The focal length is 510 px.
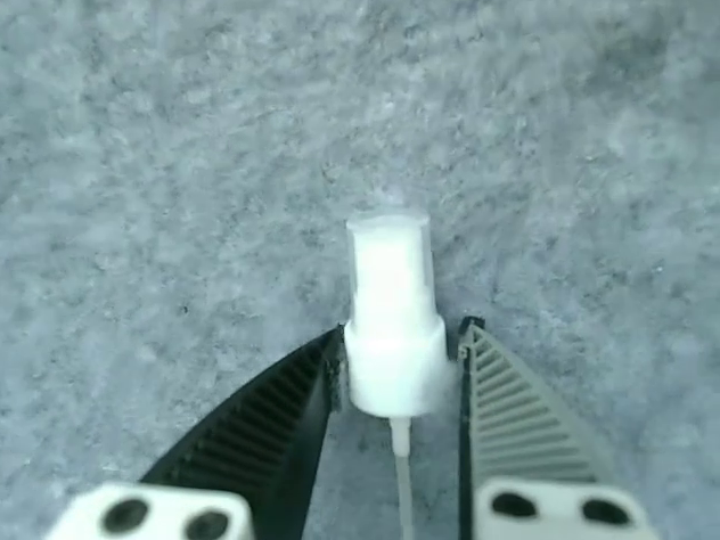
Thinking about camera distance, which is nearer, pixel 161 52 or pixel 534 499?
pixel 534 499

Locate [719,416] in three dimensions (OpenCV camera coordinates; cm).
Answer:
(9.0, 3.7, 13.0)

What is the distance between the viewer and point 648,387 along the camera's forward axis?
5.01 inches

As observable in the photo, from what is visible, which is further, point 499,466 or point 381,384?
point 381,384

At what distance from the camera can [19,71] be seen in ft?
0.336

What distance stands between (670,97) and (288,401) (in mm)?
95

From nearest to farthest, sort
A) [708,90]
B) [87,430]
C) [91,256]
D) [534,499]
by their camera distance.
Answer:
1. [534,499]
2. [708,90]
3. [91,256]
4. [87,430]

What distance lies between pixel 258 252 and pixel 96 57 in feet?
0.163

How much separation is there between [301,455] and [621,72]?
95 mm

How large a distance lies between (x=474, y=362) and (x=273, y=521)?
2.02 inches

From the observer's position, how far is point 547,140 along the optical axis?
0.338 ft

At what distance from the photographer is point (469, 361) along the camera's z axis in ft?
0.365

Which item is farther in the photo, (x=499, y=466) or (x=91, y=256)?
(x=91, y=256)

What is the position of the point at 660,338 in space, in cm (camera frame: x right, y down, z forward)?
(7.0, 1.6, 12.1)

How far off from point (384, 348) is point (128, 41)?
0.260ft

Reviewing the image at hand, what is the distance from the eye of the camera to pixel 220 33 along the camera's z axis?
0.098 meters

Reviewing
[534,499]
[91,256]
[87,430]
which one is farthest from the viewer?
[87,430]

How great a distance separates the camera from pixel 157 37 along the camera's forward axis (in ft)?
0.323

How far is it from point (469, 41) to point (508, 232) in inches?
1.56

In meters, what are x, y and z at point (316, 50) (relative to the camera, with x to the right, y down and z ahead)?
(-0.008, -0.042, 0.098)

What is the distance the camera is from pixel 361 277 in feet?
0.355

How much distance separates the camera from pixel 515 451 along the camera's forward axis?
3.43 inches

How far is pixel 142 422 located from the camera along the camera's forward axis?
0.140 m
